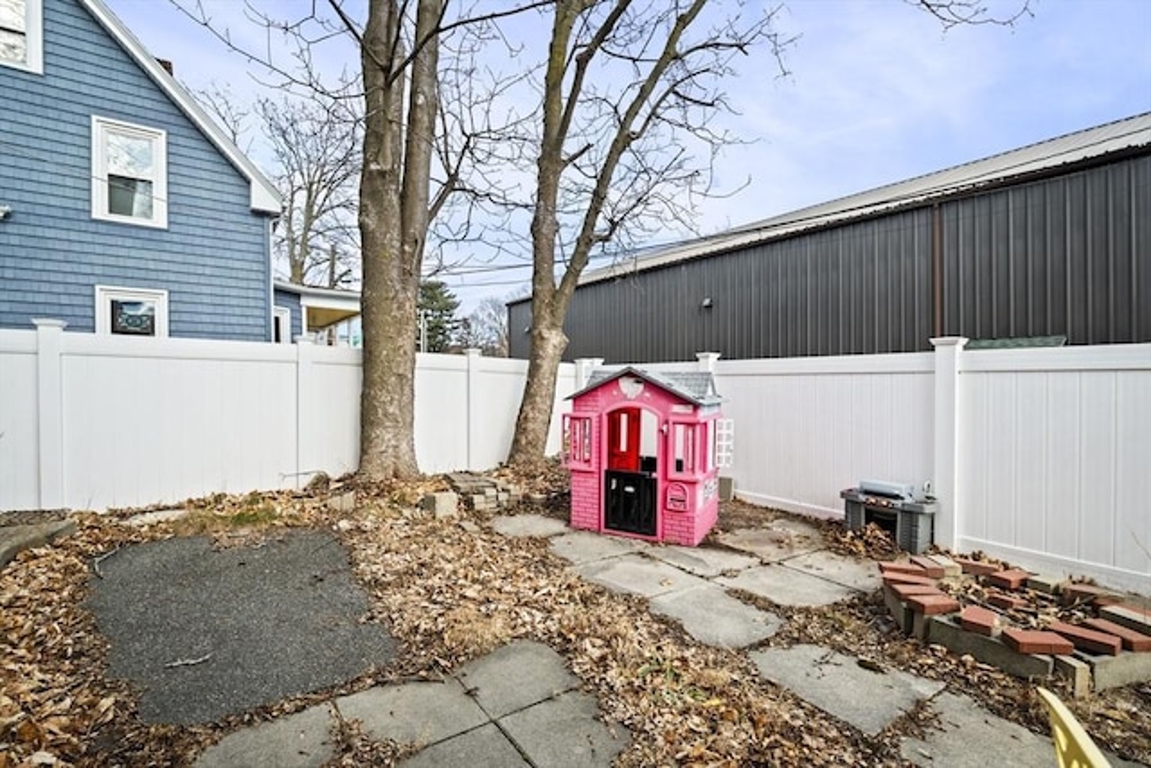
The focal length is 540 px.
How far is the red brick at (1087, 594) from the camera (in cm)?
365.6
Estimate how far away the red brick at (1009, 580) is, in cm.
402.7
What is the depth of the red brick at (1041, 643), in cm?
288.1
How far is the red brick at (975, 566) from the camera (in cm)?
432.4
